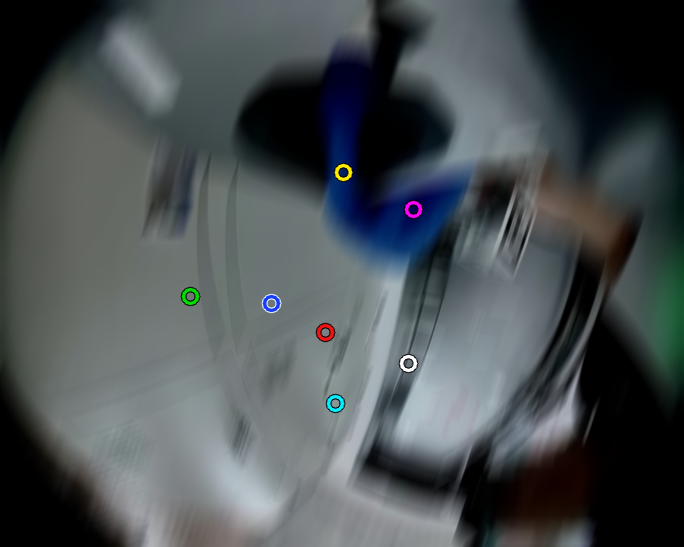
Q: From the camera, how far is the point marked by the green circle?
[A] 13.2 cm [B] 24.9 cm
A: [A] 13.2 cm
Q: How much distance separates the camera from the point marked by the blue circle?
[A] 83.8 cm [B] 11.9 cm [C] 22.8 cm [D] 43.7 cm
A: [C] 22.8 cm
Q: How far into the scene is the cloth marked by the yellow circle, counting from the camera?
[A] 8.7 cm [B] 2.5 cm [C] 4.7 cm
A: [A] 8.7 cm
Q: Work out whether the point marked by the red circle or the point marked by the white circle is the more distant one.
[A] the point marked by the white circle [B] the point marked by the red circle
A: [A] the point marked by the white circle
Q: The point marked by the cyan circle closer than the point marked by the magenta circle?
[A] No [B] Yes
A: [A] No
